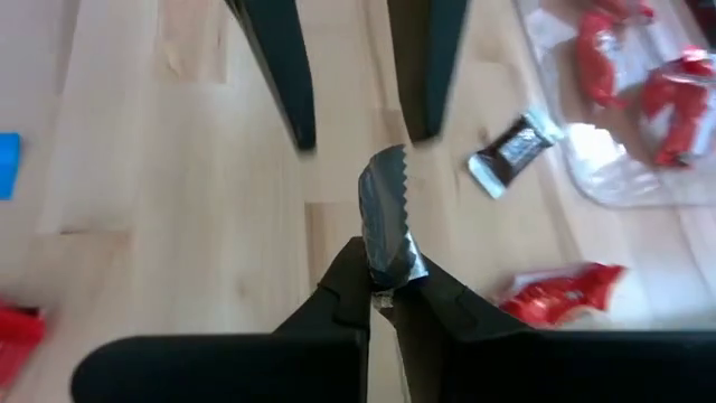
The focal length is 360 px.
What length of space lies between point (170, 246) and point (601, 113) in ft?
1.050

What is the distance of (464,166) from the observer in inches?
9.54

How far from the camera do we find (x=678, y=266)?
9.91 inches

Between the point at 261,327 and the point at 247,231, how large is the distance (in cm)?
5.0

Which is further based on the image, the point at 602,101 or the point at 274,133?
the point at 602,101

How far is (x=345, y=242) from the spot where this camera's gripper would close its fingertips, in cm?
9.9

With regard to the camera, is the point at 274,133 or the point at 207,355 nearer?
the point at 207,355

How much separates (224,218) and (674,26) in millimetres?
446

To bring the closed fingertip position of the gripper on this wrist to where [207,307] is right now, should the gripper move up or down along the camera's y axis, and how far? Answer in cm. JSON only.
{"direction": "down", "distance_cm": 3.5}

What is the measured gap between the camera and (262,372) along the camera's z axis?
35mm

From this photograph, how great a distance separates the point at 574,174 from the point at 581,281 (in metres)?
0.087

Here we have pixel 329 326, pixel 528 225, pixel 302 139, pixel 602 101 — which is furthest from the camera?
pixel 602 101

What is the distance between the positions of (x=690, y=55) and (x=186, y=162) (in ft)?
1.196

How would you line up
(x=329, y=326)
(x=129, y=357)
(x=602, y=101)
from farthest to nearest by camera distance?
(x=602, y=101)
(x=329, y=326)
(x=129, y=357)

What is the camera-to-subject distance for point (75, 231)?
179 mm

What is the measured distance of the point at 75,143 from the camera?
7.62 inches

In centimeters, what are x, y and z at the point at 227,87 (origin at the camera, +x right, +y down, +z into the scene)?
(-8.0, -6.9, 22.5)

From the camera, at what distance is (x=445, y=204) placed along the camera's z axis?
22.9cm

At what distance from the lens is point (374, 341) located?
19.1 centimetres

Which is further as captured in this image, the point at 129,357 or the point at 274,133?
the point at 274,133

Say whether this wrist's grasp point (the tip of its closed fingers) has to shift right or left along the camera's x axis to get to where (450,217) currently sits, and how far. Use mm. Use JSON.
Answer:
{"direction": "right", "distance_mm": 47}

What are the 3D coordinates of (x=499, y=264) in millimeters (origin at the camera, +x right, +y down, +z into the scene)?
(87, 40, 222)

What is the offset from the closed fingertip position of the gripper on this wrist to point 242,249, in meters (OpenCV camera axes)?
(-0.071, 0.008, 0.084)

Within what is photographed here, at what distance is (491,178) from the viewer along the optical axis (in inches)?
9.36

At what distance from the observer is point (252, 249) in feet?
0.637

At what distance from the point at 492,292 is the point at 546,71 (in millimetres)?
190

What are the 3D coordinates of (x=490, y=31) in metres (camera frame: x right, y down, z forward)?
(0.108, -0.136, 0.295)
